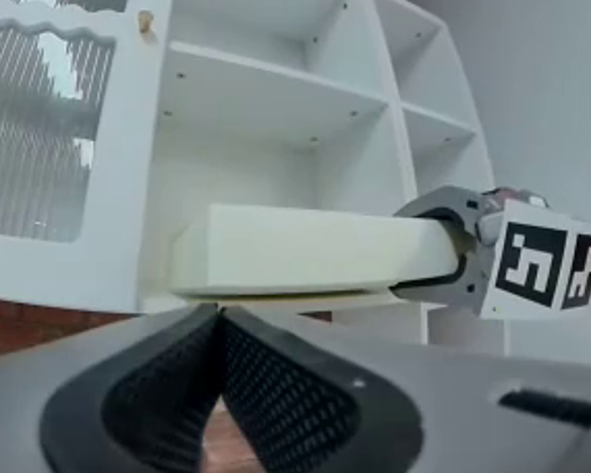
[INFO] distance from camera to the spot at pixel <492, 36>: 95 cm.
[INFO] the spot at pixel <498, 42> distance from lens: 94 cm.
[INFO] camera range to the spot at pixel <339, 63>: 65 cm.
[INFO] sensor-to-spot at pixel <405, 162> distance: 52 cm.
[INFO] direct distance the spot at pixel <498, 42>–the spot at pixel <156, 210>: 125 cm.
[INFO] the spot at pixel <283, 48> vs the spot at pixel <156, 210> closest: The spot at pixel <156, 210>.
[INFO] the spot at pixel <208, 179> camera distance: 59 cm.
